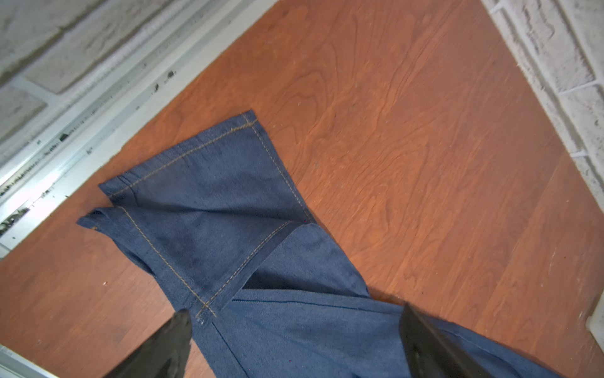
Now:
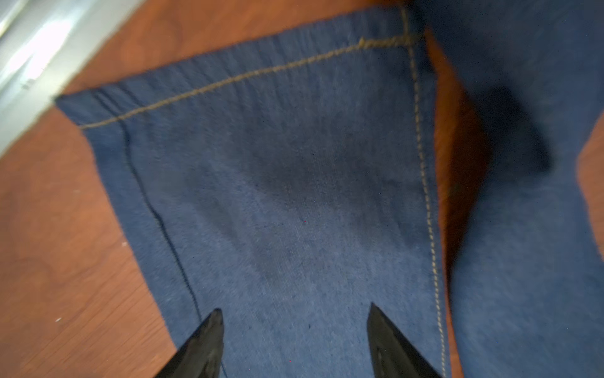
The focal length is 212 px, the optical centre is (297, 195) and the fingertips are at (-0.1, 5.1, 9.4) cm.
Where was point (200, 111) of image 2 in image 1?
[169, 172]
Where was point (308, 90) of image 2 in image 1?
[215, 151]
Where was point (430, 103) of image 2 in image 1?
[269, 143]
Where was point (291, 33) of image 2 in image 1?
[202, 132]
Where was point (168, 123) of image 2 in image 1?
[154, 182]
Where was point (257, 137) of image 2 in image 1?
[198, 176]
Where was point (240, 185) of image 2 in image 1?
[195, 200]
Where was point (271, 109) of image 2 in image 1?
[201, 163]
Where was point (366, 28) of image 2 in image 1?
[231, 124]
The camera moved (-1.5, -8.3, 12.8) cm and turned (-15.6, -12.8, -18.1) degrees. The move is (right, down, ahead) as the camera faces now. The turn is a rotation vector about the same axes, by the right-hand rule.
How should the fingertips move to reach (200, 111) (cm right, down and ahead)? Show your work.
In image 1: (169, 172)
Lens distortion: small
Without the rotation = (169, 172) rotated by (15.6, 12.8, 18.1) degrees = (240, 84)
Shift in x = 240 - 200 = 40 px
Pixels from centre = 240 - 297 = -57 px
Depth = (focal length * move right - pixels from centre * move ahead) / shift = (212 * (-1.5) - (-57) * 12.8) / 40 = (-318 - (-729.6)) / 40 = 411.6 / 40 = 10.3 cm
Right of the camera: about -4.7 cm
Down from the camera: about -3.9 cm
From the fingertips = (right, down, depth) - fingertips = (-4.7, -3.9, 10.3) - (-0.1, 5.1, 9.4) = (-4.6, -9.0, 0.9) cm
Would the fingertips close on that exact spot? no
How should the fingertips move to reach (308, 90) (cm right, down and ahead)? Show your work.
In image 1: (215, 151)
Lens distortion: small, but non-square pixels can throw off triangulation
Estimated depth: about 10.1 cm
Right of the camera: about 0.5 cm
Down from the camera: about -4.7 cm
From the fingertips = (right, down, depth) - fingertips = (0.5, -4.7, 10.1) - (-0.1, 5.1, 9.4) = (0.6, -9.8, 0.7) cm
Would the fingertips close on that exact spot? no
